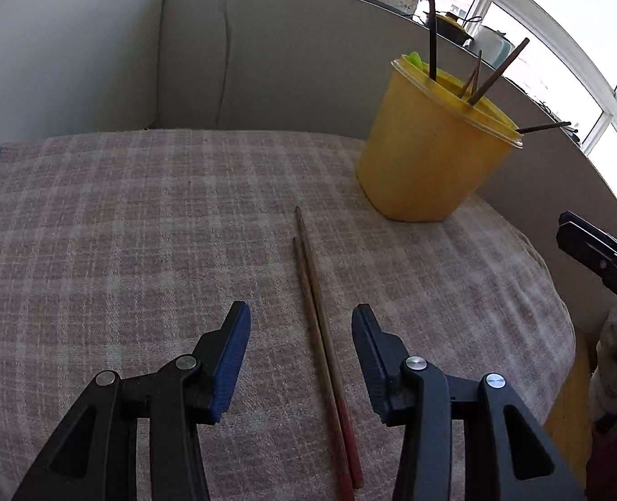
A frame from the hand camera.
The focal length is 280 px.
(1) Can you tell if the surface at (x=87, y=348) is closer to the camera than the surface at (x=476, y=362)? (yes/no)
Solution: yes
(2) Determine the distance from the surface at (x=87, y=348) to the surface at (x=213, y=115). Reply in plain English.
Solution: The surface at (x=213, y=115) lies at a distance from the surface at (x=87, y=348) of about 0.474 m.
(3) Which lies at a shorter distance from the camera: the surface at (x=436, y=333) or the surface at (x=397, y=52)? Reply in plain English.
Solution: For the surface at (x=436, y=333) versus the surface at (x=397, y=52), closer to the camera is the surface at (x=436, y=333).
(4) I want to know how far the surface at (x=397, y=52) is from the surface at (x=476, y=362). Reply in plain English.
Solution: The actual distance between the surface at (x=397, y=52) and the surface at (x=476, y=362) is close to 0.415 m.
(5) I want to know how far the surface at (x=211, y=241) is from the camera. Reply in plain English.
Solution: The surface at (x=211, y=241) appears at a camera distance of 0.205 m.
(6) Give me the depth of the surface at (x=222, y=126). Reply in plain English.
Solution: From where the picture was taken, the surface at (x=222, y=126) is about 0.487 m away.
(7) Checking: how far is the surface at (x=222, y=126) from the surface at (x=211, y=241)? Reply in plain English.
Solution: The direct distance between the surface at (x=222, y=126) and the surface at (x=211, y=241) works out to 0.378 m.
